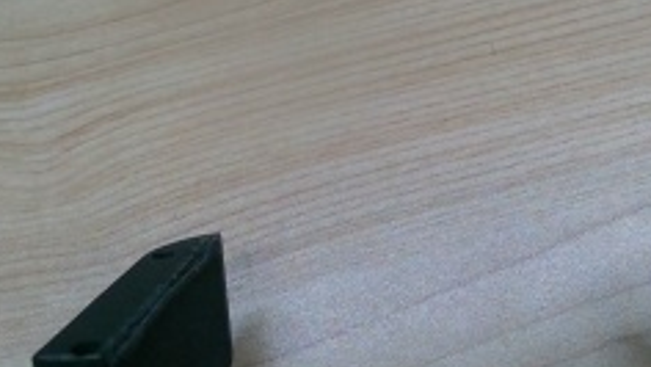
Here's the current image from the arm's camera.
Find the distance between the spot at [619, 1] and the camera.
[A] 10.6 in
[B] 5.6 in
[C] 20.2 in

[B]

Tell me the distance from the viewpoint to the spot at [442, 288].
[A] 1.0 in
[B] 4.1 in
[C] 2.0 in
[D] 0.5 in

[B]

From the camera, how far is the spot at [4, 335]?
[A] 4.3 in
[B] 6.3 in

[A]

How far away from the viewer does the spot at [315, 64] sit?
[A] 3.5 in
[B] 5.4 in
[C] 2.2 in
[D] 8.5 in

[B]

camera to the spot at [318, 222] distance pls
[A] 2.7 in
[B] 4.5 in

[B]

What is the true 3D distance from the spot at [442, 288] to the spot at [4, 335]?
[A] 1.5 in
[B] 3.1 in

[B]

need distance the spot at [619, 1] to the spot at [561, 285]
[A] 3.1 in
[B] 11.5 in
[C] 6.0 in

[A]

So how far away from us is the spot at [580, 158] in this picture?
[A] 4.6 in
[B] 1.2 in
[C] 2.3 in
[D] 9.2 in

[A]

